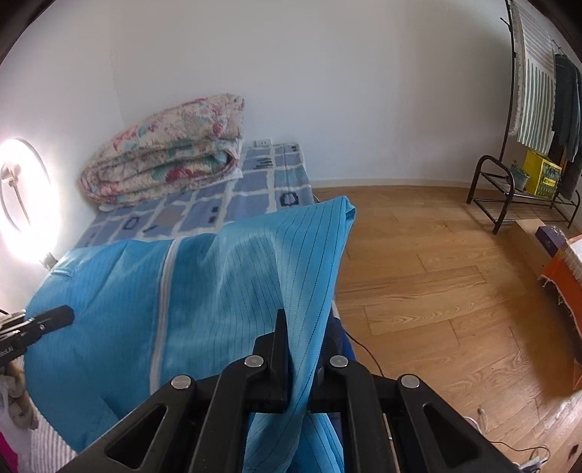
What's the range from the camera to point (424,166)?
1467mm
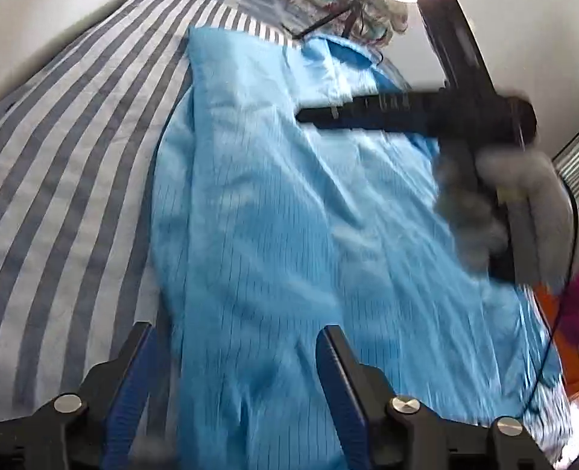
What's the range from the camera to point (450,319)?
397mm
